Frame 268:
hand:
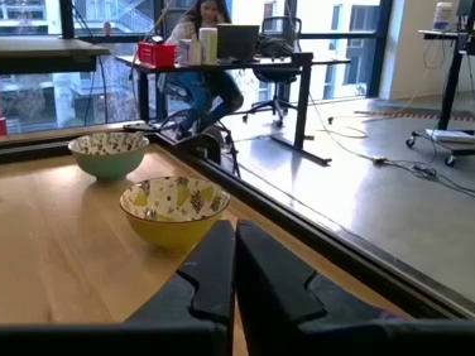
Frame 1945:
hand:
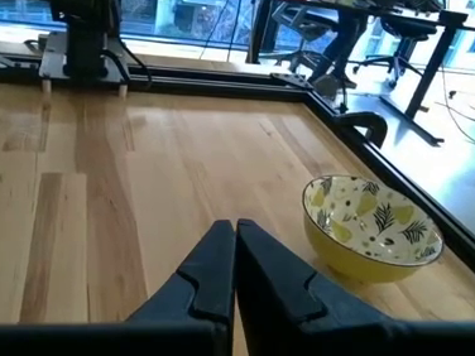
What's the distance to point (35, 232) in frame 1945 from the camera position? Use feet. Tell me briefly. It's 1.1 ft away.
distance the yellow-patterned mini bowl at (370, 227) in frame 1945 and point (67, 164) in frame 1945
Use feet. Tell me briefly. Straight line: 1.0 ft.
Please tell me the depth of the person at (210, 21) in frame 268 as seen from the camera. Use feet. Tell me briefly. 8.7 ft, roughly.
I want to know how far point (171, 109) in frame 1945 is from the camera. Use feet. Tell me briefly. Somewhere near 1.9 ft.
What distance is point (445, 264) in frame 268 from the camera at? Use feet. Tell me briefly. Approximately 6.6 ft.
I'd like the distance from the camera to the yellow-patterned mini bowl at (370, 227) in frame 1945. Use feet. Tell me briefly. Maybe 1.4 ft.
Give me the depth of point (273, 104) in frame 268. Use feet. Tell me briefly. The depth is 13.5 ft.
